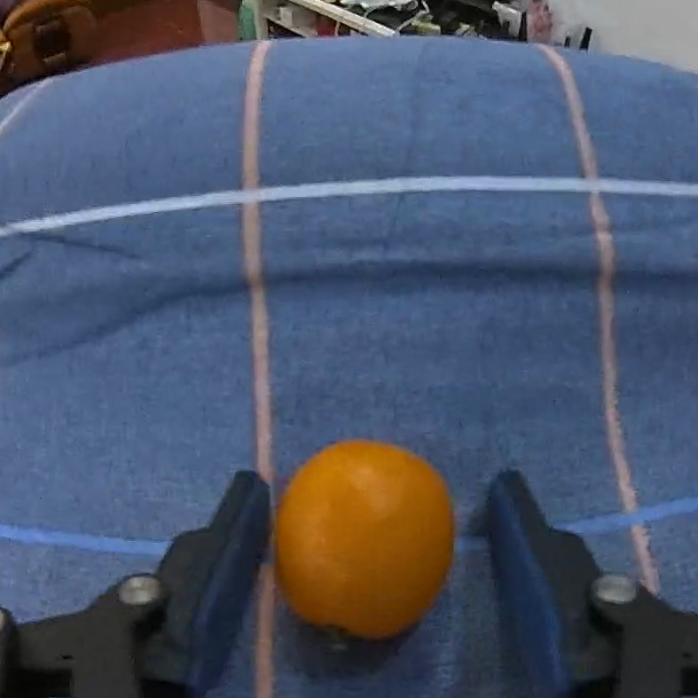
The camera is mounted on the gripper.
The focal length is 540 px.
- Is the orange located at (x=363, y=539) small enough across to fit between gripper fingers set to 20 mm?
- no
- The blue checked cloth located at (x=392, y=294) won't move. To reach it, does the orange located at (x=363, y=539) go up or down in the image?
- up
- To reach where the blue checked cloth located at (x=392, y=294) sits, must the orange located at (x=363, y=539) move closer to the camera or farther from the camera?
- farther
